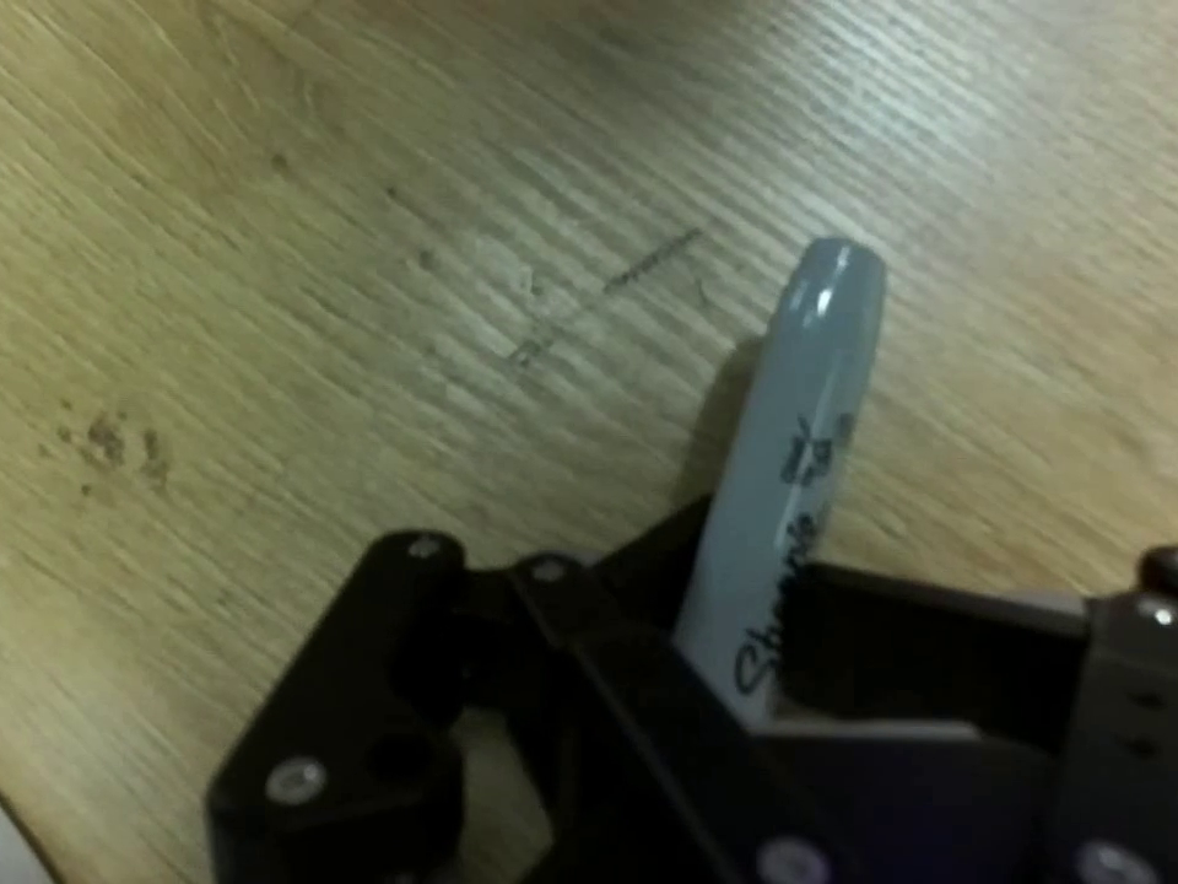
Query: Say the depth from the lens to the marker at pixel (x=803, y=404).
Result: The distance from the camera to the marker at pixel (x=803, y=404) is 138 mm.
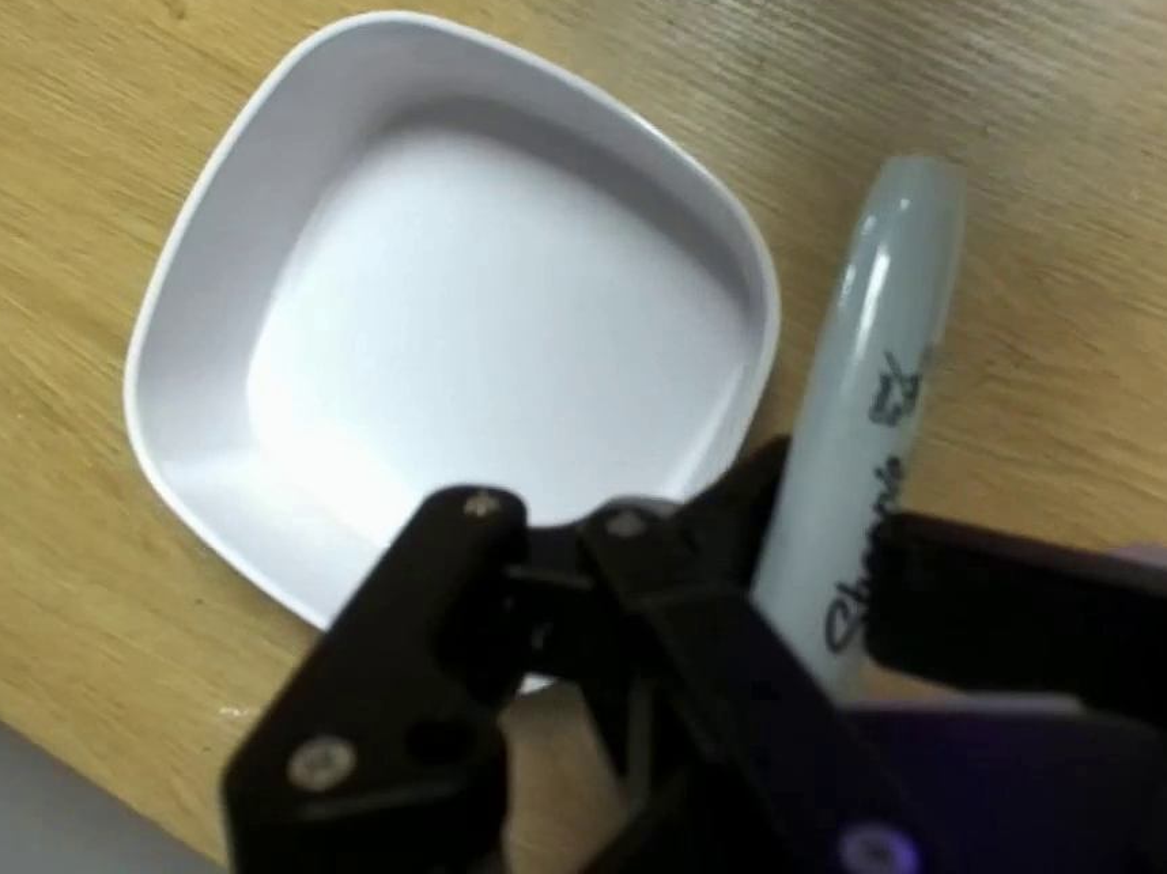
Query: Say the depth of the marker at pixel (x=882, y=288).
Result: The distance from the camera to the marker at pixel (x=882, y=288) is 141 mm.
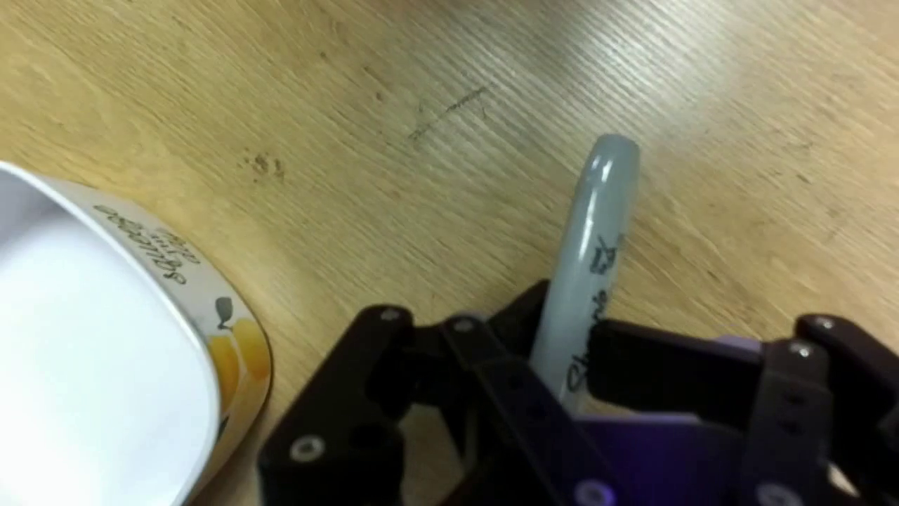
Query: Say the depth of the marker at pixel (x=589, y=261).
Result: The distance from the camera to the marker at pixel (x=589, y=261) is 138 mm.
